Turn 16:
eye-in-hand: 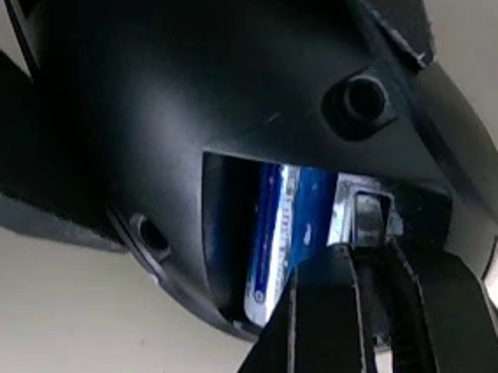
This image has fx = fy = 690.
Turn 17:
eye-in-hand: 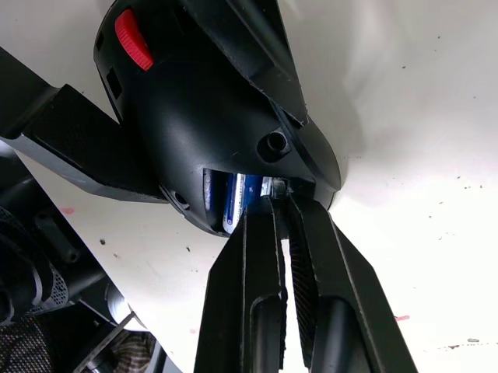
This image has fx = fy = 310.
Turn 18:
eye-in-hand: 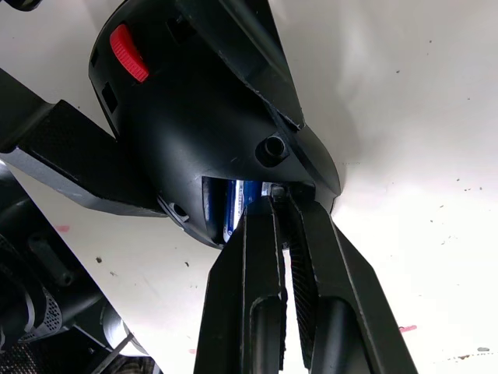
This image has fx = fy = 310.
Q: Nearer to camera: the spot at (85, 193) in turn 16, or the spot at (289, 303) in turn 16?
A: The spot at (289, 303) in turn 16.
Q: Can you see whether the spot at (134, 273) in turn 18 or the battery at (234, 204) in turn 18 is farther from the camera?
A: The spot at (134, 273) in turn 18, by depth.
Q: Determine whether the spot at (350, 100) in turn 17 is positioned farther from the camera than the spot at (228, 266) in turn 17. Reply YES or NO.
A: YES
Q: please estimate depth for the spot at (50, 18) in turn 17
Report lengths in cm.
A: 11.8 centimetres.
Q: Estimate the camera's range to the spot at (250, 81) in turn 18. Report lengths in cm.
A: Maybe 6.9 centimetres.
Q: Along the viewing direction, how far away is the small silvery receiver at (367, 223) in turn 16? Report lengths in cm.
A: Depth: 10.4 centimetres.
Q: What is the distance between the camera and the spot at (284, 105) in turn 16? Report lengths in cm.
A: Around 9.5 centimetres.
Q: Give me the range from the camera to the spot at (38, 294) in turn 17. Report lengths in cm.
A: The depth is 27.7 centimetres.
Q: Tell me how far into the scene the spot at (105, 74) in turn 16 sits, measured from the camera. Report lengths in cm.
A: Estimated at 10.7 centimetres.
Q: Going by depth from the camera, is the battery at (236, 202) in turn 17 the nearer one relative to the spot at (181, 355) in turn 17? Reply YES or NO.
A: YES
